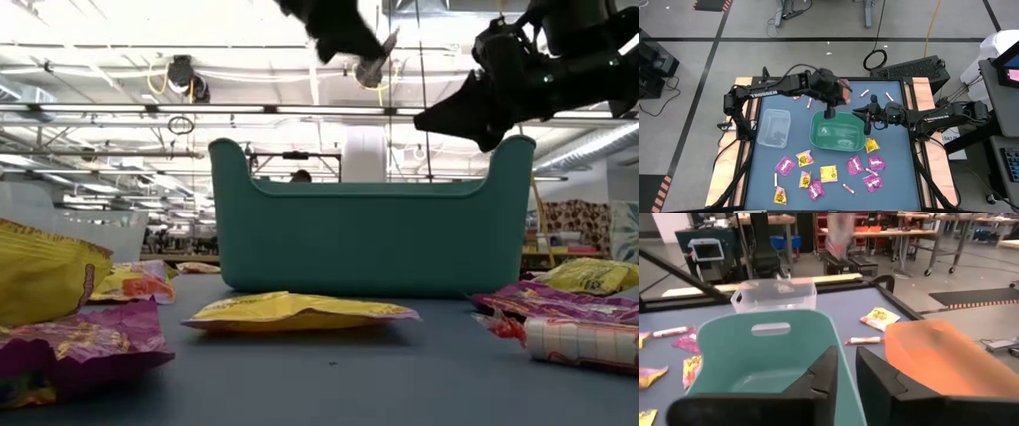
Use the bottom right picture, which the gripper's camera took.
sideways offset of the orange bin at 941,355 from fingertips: Right: 20.7 centimetres
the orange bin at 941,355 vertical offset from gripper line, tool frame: Down: 13.9 centimetres
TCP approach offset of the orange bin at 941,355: 23.0 centimetres
